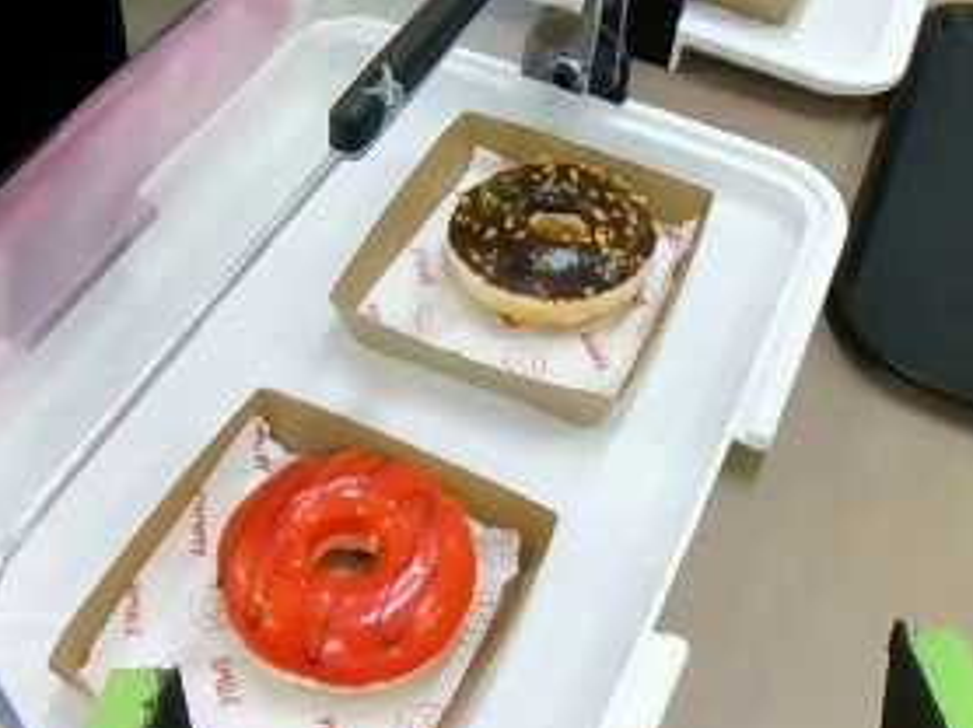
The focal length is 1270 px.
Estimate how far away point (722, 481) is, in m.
0.514
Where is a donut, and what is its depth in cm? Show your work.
Position in the image: (344, 558)
Edges: (218, 570), (474, 570)
Span in pixels = 474 − 218 = 256 px
Actual span ≈ 9.1 cm
Depth = focal length × actual span / span in pixels = 1270 × 9.1 / 256 = 45.1 cm
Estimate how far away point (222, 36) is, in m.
0.412
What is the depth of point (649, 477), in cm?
50.7
